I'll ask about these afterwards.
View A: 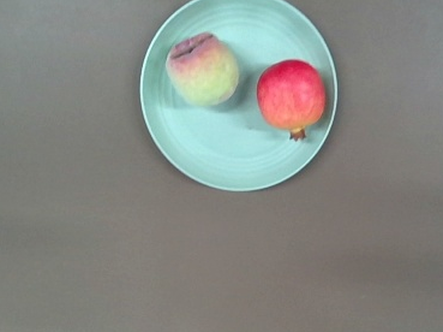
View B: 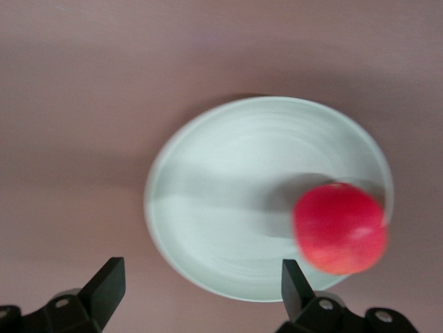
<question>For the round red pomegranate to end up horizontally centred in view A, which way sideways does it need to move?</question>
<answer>left</answer>
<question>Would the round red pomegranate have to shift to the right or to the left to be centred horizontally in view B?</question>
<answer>left</answer>
